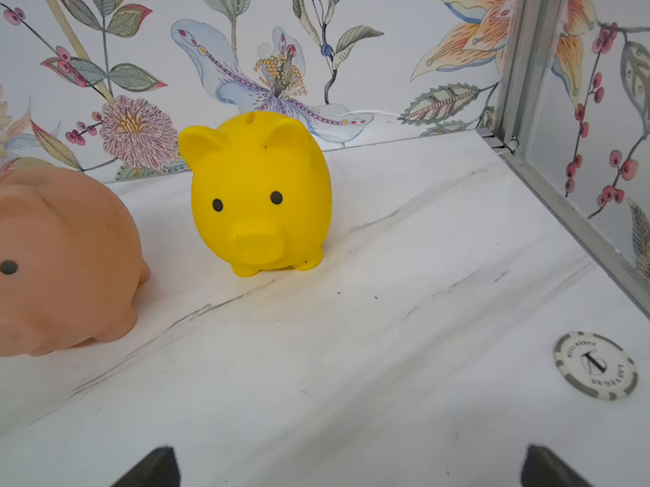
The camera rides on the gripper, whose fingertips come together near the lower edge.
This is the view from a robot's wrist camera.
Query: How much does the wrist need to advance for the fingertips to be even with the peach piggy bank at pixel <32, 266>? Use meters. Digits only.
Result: 0.10
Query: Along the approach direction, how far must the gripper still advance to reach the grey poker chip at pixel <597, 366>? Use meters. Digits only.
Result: 0.10
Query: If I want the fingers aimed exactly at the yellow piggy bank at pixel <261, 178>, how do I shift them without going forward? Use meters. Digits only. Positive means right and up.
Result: (-0.05, +0.04)
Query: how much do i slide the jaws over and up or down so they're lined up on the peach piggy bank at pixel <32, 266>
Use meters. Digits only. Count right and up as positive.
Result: (-0.17, +0.01)
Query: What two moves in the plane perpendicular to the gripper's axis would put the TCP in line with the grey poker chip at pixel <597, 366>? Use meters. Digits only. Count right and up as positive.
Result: (+0.14, -0.05)
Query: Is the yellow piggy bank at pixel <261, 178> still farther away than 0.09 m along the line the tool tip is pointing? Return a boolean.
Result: true
